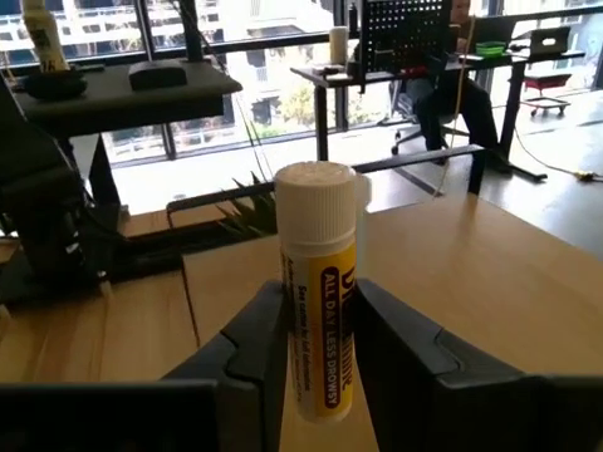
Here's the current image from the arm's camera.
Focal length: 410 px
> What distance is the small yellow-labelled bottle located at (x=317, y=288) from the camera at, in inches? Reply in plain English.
The camera sees the small yellow-labelled bottle located at (x=317, y=288) at a depth of 3.7 inches.
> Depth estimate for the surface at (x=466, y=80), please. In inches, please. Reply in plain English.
Measured from the camera, the surface at (x=466, y=80) is 111.7 inches away.
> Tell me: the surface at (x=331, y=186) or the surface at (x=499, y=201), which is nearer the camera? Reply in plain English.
Comparing the surface at (x=331, y=186) and the surface at (x=499, y=201), the smaller distance from the camera belongs to the surface at (x=331, y=186).
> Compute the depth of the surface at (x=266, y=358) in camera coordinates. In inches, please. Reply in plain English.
Measured from the camera, the surface at (x=266, y=358) is 2.5 inches away.
